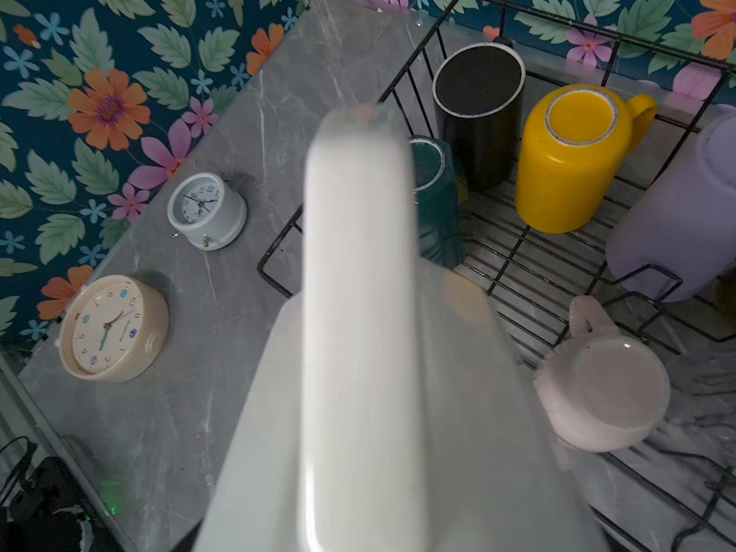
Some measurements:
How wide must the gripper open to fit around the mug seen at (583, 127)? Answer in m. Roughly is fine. 0.08 metres
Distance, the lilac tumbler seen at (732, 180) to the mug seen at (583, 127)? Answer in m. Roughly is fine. 0.10 metres
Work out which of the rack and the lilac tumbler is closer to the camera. The lilac tumbler
